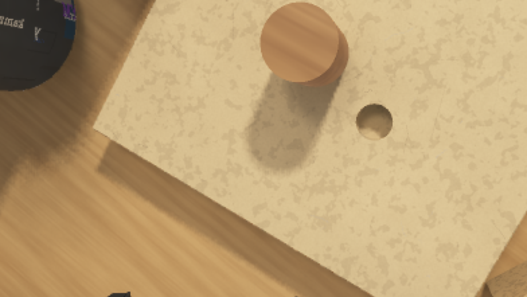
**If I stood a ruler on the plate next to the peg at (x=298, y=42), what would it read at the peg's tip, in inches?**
1.2

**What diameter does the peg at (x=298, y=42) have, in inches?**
0.9

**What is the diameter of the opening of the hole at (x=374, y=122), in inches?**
0.5

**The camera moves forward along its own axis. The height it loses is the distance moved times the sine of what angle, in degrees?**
76

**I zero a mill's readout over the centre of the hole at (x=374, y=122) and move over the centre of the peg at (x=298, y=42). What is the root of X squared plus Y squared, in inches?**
1.2

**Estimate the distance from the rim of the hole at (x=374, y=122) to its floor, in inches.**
0.4

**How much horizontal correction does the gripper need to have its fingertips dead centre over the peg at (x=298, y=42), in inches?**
2.7

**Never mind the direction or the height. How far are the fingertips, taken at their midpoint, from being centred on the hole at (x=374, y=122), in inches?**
2.2

